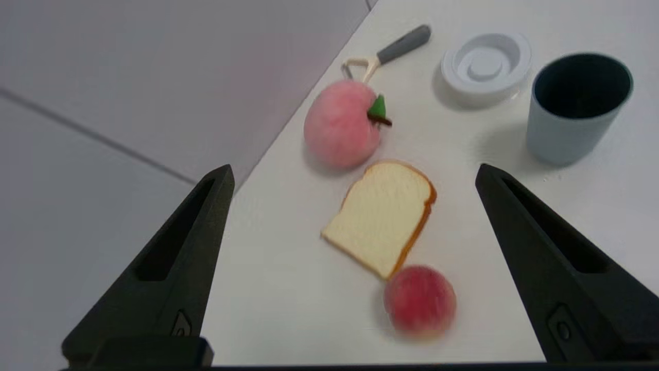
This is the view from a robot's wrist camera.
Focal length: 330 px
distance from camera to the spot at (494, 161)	39.8 cm
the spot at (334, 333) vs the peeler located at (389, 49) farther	the peeler located at (389, 49)
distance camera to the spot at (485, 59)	42.5 cm
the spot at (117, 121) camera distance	37.2 cm
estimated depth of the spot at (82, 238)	41.2 cm
